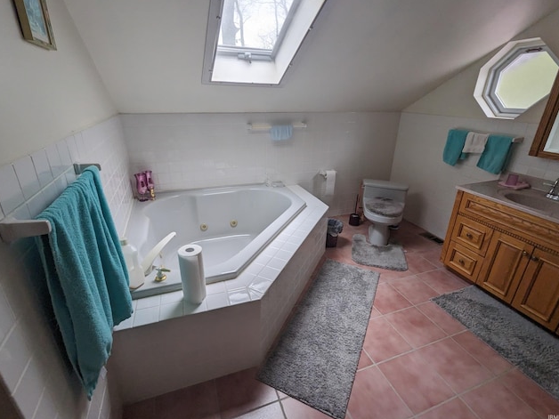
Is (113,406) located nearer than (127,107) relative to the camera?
Yes

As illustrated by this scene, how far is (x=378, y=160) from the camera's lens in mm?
3319

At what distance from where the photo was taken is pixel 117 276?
98 cm

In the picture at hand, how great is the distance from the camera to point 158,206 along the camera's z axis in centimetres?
233

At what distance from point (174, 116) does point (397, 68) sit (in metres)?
1.91

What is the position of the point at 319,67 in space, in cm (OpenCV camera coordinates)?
(30, -107, 201)

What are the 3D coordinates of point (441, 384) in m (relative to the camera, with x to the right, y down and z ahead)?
(0.88, 0.95, 1.46)

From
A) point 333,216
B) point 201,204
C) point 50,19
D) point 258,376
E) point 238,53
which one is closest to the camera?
point 50,19

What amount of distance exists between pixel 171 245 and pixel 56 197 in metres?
1.52

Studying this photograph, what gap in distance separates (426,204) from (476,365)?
1.81 meters

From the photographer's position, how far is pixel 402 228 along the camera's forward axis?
3.15 meters

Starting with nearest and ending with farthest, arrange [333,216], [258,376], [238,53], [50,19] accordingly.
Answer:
1. [50,19]
2. [258,376]
3. [238,53]
4. [333,216]

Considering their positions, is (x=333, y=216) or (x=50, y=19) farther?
(x=333, y=216)

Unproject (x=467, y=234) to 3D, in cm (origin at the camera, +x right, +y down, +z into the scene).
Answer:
(149, 20, 212)

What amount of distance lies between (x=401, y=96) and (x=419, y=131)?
0.47 metres

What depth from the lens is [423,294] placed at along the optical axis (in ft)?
6.92

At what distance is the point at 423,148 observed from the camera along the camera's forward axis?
2.94 meters

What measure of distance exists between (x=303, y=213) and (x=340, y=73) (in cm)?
116

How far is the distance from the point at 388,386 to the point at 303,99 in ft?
7.39

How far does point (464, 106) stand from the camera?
2.46 meters

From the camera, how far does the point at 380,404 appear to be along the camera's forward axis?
136cm

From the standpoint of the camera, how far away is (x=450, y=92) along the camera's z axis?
100 inches

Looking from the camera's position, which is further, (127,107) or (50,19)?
(127,107)
